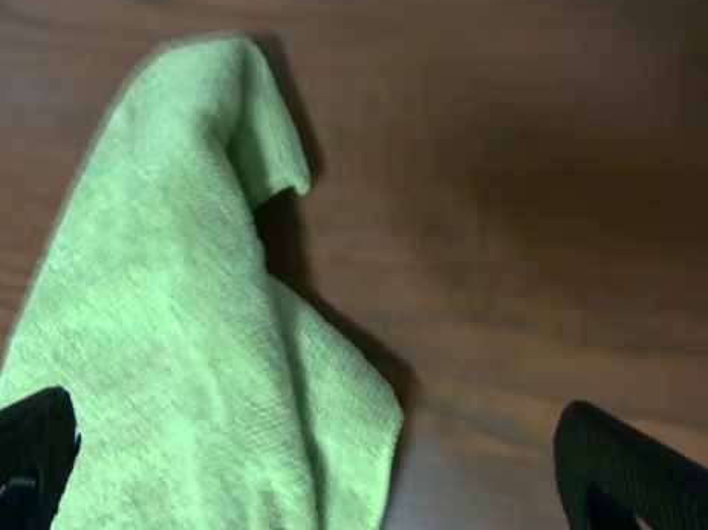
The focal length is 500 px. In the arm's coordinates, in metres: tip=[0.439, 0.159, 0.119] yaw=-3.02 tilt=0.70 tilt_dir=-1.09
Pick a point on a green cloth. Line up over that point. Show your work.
Green cloth: pixel (242, 416)
Where the gripper would land: (394, 397)
Gap right in the picture ≈ -0.064 m
Gap up in the picture ≈ -0.008 m
Picture right, in the arm's axes = (cos(yaw), sin(yaw)) = (cos(-3.02), sin(-3.02)) = (-0.993, -0.121)
Picture up, in the arm's axes = (-sin(yaw), cos(yaw)) = (0.121, -0.993)
Move = gap right × picture right + gap up × picture up = -0.064 × (-0.993, -0.121) + (-0.008) × (0.121, -0.993) = (0.063, 0.016) m
New position = tip + move = (0.439, 0.159) + (0.063, 0.016) = (0.502, 0.175) m
Length of the move = √(0.063² + 0.016²) = 0.065 m
Lined up before moving (within 0.02 m)? 0.065 ≥ 0.02, so no
